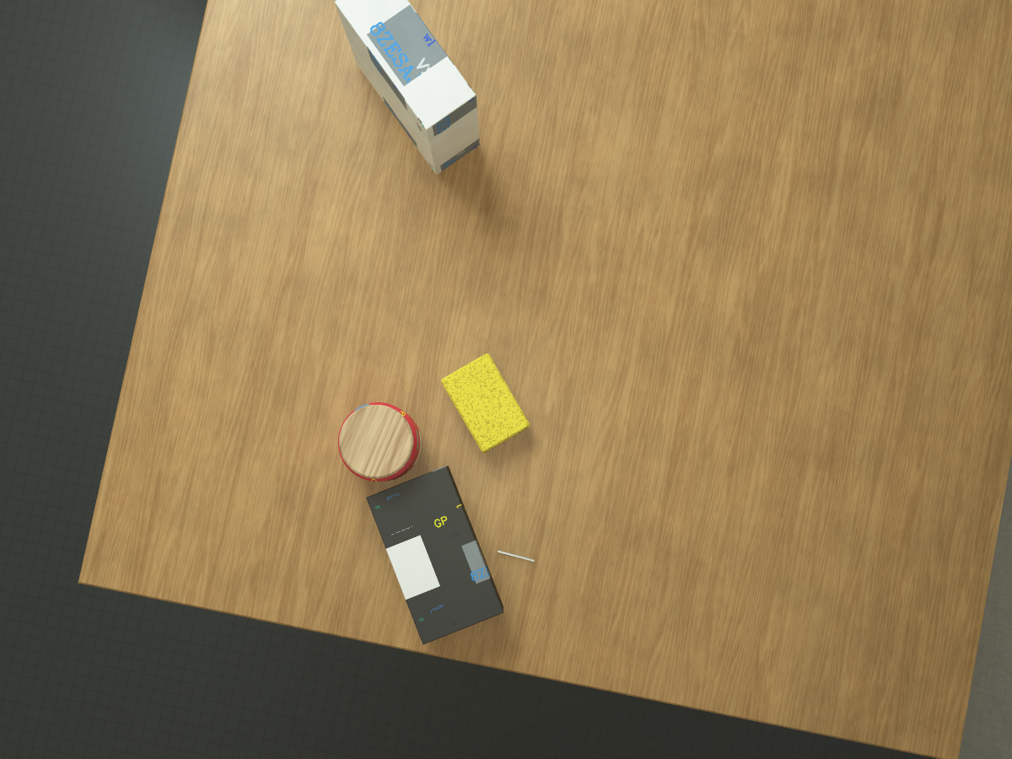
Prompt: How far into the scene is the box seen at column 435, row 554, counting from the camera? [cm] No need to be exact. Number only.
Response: 139

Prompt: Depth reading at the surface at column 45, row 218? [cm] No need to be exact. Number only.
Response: 234

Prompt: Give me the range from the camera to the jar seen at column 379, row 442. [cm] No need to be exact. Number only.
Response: 136

